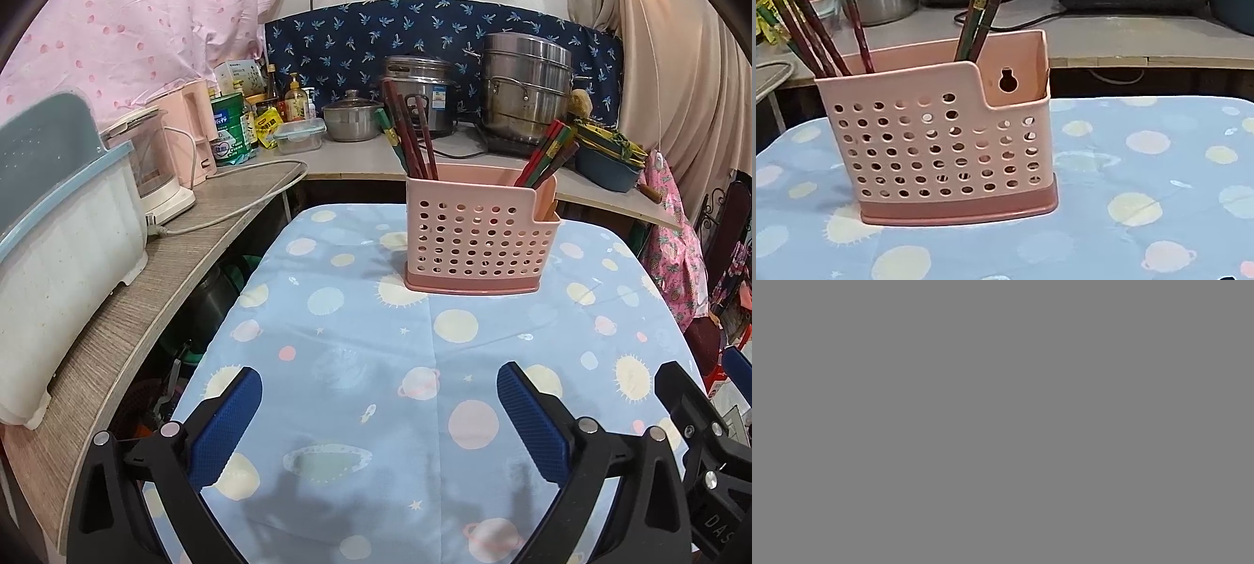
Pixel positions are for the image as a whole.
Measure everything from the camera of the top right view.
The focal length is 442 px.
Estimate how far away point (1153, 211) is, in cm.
36.9
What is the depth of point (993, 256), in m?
0.343
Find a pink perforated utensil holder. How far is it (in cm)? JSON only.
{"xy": [940, 141], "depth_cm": 34.0}
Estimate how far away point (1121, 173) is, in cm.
42.0
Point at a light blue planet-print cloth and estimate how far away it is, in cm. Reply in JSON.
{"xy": [1063, 255], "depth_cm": 33.8}
